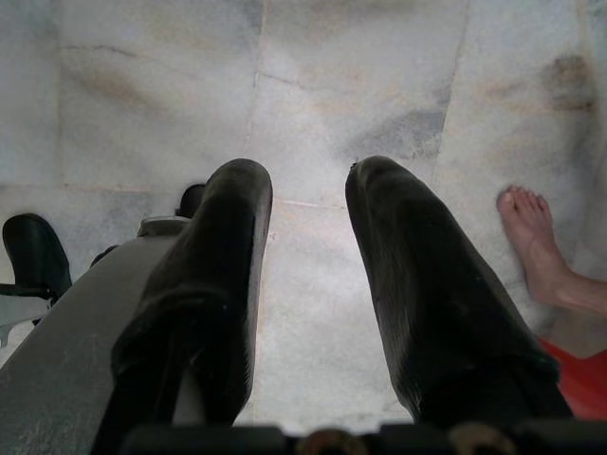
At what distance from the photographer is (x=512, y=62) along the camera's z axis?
25.74 inches

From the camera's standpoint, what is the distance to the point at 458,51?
25.15 inches

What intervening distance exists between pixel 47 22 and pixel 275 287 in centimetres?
53.1

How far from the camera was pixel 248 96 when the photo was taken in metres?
0.604

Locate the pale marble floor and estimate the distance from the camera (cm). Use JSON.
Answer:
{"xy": [361, 85], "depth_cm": 62.5}

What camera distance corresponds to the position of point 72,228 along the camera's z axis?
0.604m

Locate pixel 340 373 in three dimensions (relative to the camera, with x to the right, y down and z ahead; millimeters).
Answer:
(70, 281, 702)

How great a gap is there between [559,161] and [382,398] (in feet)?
1.808

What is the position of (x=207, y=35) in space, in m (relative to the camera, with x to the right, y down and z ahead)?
(-0.146, -0.286, 0.584)

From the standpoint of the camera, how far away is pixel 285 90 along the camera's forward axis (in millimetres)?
610

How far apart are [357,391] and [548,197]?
0.509m

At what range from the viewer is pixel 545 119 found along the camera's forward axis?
678mm

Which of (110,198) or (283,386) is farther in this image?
(283,386)

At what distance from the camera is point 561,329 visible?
0.745 metres

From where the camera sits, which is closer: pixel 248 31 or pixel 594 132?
pixel 248 31

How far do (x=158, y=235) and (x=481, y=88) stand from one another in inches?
24.52

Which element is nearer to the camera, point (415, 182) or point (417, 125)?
point (415, 182)

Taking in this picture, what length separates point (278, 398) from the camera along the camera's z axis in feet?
2.287
